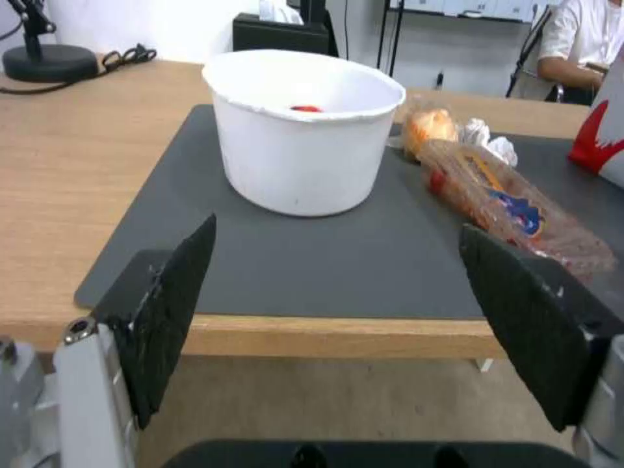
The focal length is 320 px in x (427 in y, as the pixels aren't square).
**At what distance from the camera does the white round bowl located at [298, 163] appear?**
It's about 31.6 centimetres away.

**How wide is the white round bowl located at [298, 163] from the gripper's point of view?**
I'd say 18.2 centimetres.

